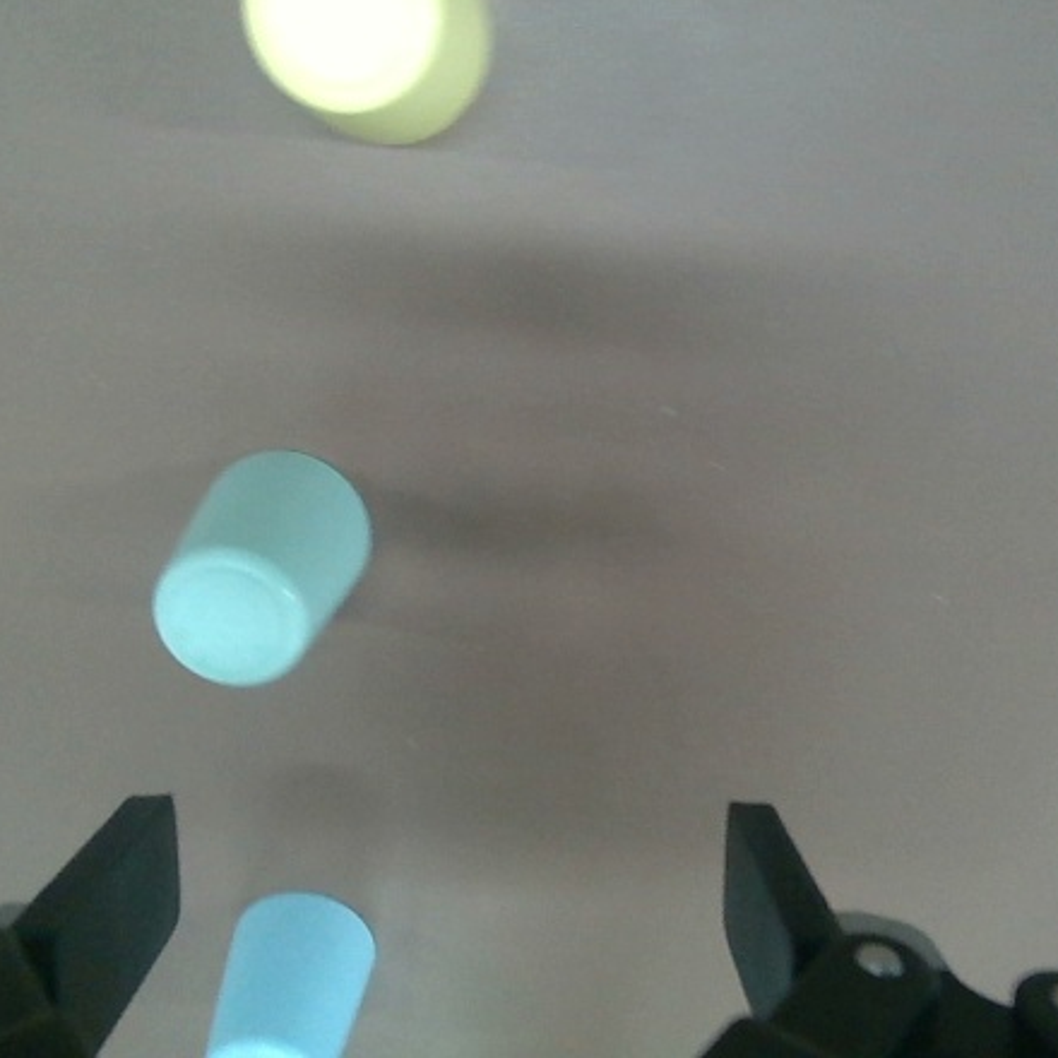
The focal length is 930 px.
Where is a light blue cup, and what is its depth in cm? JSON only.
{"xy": [272, 551], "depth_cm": 33.4}
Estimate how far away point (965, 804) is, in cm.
45.8
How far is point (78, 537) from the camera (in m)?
0.415
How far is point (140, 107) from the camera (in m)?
0.352
